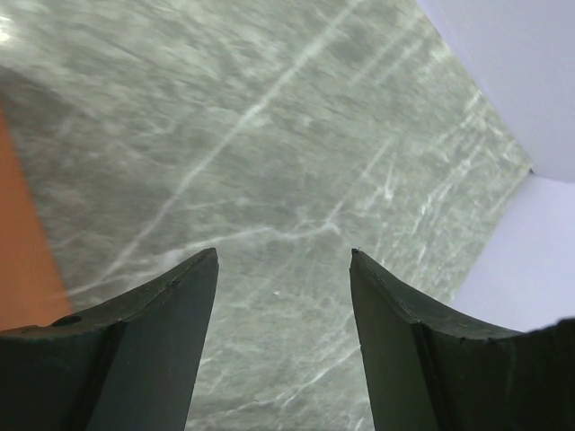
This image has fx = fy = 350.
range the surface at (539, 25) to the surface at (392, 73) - 11 cm.
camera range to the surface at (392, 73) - 30 cm.
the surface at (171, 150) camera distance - 23 cm.
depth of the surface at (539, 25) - 26 cm.
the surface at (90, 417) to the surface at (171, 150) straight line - 19 cm.
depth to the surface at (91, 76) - 20 cm.
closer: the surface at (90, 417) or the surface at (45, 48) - The surface at (90, 417).
